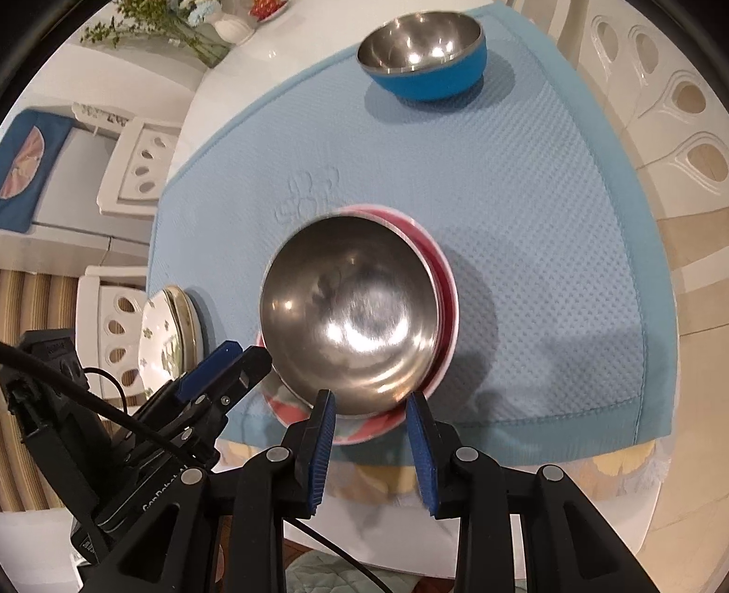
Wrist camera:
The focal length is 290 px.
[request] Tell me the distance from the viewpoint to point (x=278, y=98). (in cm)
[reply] 33.9 centimeters
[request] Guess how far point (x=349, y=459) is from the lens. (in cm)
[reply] 22.3 centimeters
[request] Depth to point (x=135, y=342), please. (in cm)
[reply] 50.8 centimeters
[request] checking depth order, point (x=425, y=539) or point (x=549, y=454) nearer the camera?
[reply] Point (x=549, y=454)
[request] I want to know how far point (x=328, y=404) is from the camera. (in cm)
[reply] 10.6 centimeters
